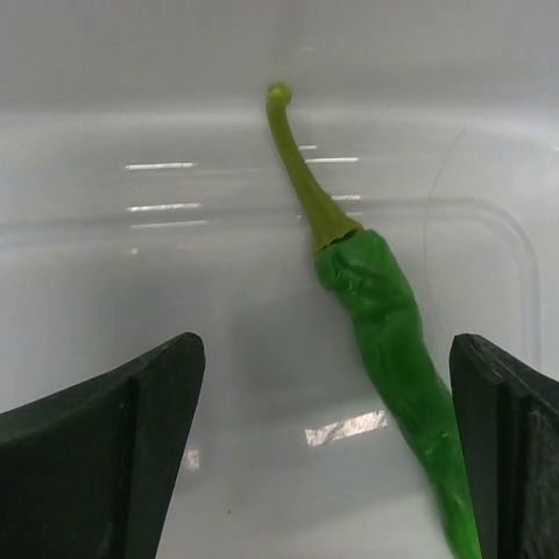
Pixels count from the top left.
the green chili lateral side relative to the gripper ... Right
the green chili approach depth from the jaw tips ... 0.3 inches
